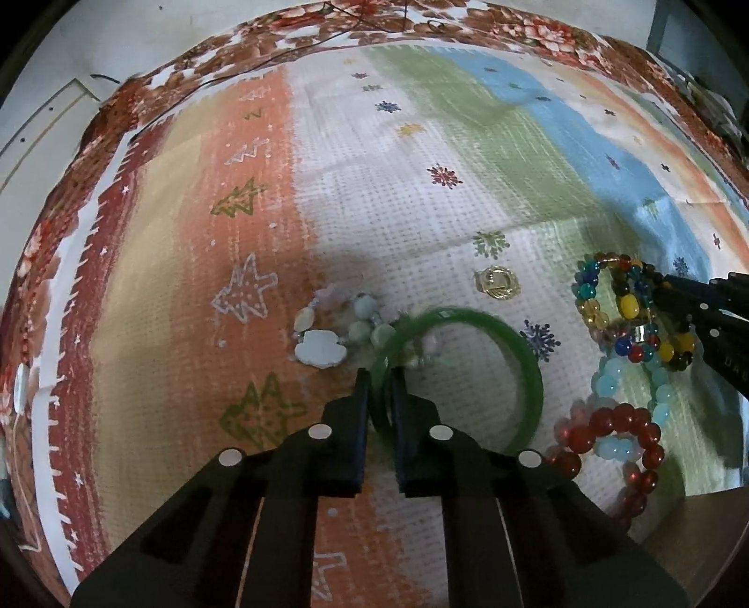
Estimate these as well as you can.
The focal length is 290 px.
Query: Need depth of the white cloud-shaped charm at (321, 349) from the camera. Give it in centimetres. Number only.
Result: 12.2
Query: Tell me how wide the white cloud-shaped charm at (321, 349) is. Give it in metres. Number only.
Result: 0.022
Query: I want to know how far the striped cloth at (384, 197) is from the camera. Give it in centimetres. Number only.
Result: 15.9
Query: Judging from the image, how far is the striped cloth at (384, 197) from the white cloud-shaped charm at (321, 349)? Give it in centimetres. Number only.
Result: 9.5
